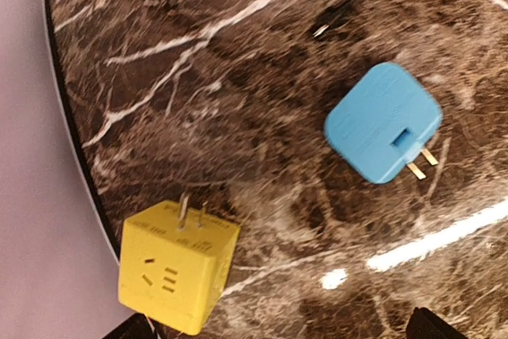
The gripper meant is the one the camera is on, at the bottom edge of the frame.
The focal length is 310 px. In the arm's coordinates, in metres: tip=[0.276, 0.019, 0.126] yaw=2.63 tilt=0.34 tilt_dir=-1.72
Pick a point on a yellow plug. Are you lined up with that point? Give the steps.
Yellow plug: at (177, 248)
Spot straight below the gripper: (301, 232)
Gap right in the image ≈ -0.063 m
Gap up in the image ≈ 0.007 m (measured in the arm's xy plane; from this camera angle, the point appears below the landing spot)
Image right, in the arm's axes = (cos(yaw), sin(yaw)) = (cos(2.63), sin(2.63)) = (-0.872, 0.490)
Image up, in the arm's axes = (-sin(yaw), cos(yaw)) = (-0.490, -0.872)
Move = gap right × image right + gap up × image up = -0.063 × (-0.872, 0.490) + 0.007 × (-0.490, -0.872) = (0.052, -0.037) m
Target = tip + move = (0.276, 0.019) + (0.052, -0.037) = (0.328, -0.018) m
Length of the move = √(0.052² + (-0.037)²) = 0.064 m
Lined up (within 0.02 m)? 0.064 ≥ 0.02, so no
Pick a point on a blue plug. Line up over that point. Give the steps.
Blue plug: at (384, 121)
Spot straight below the gripper: (301, 232)
Gap right in the image ≈ 0.052 m
Gap up in the image ≈ 0.074 m
Image right, in the arm's axes = (cos(yaw), sin(yaw)) = (cos(2.63), sin(2.63)) = (-0.872, 0.490)
Image up, in the arm's axes = (-sin(yaw), cos(yaw)) = (-0.490, -0.872)
Move = gap right × image right + gap up × image up = 0.052 × (-0.872, 0.490) + 0.074 × (-0.490, -0.872) = (-0.082, -0.039) m
Target = tip + move = (0.276, 0.019) + (-0.082, -0.039) = (0.194, -0.020) m
Length of the move = √((-0.082)² + (-0.039)²) = 0.091 m
Lined up to begin with (within 0.02 m)? 0.091 ≥ 0.02, so no
